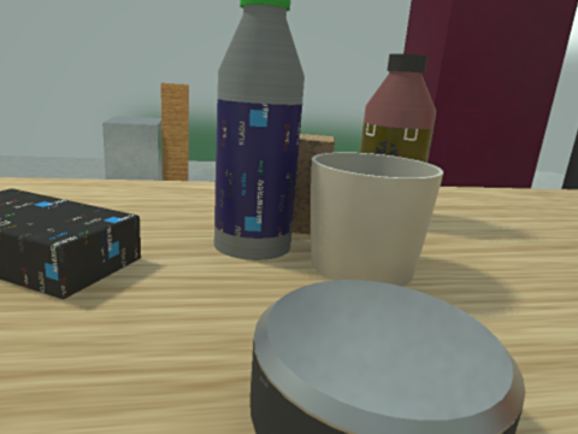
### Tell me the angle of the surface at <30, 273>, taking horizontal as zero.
90 deg

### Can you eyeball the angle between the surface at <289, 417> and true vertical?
0 deg

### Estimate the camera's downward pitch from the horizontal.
18 deg

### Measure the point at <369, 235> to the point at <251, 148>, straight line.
8.5 cm

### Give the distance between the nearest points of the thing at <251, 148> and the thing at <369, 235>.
1.1 cm

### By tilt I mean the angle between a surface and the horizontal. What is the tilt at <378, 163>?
87 deg

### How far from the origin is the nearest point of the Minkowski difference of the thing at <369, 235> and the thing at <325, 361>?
5.6 cm

